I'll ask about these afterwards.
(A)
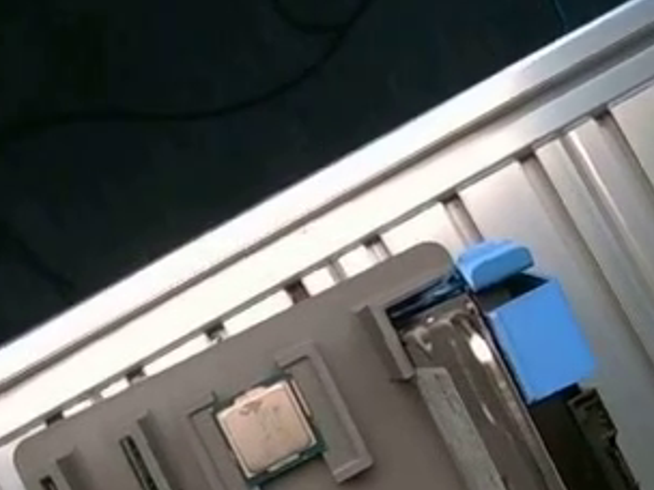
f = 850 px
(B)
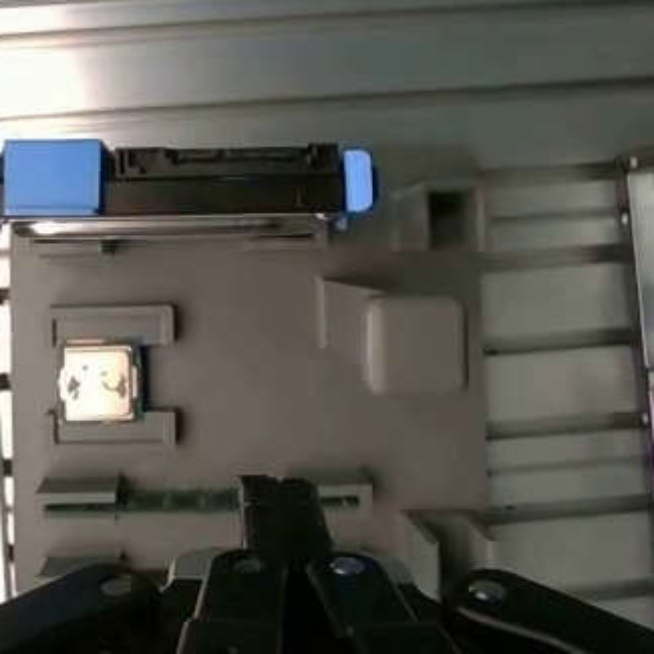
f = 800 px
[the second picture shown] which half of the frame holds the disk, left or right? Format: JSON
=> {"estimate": "left"}
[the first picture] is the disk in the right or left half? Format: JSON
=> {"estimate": "right"}
